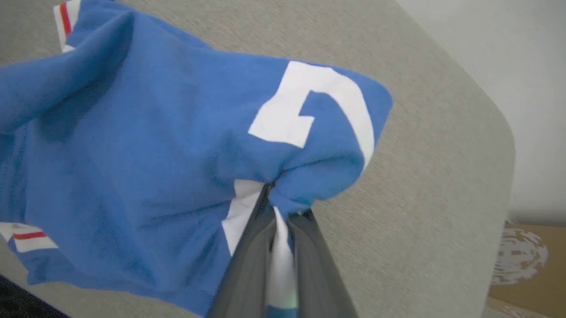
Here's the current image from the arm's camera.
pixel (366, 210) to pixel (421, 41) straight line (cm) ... 21.1
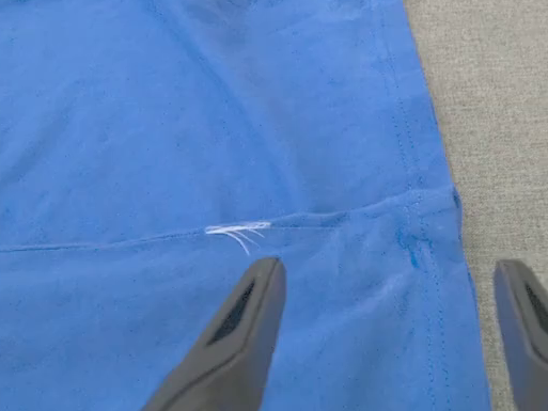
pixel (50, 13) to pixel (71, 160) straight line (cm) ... 11.8
